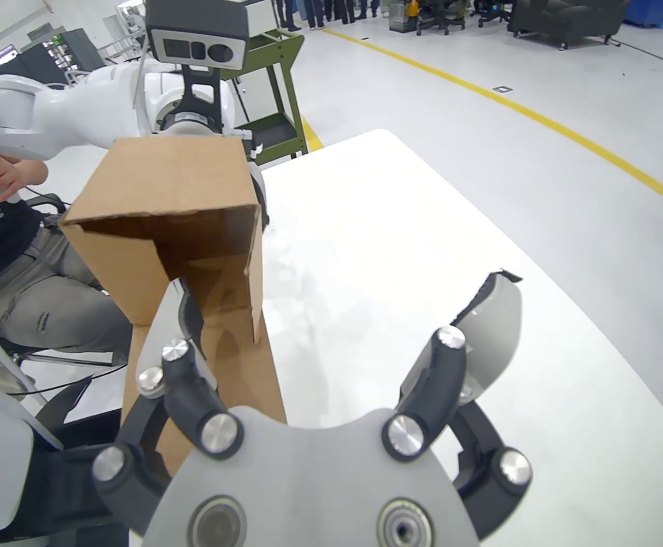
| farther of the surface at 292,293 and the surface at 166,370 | the surface at 292,293 |
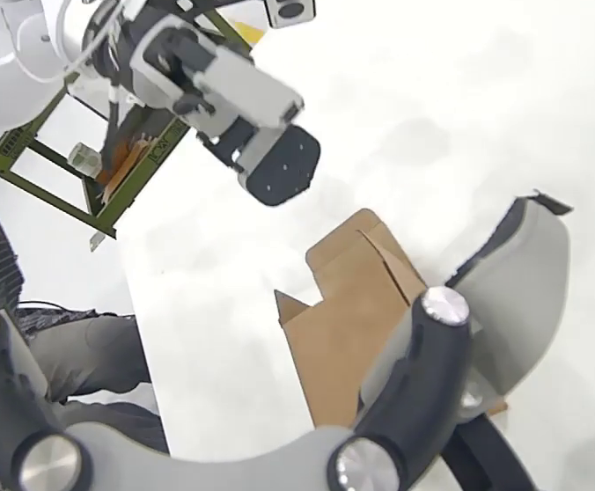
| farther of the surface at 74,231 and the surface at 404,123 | the surface at 74,231 |
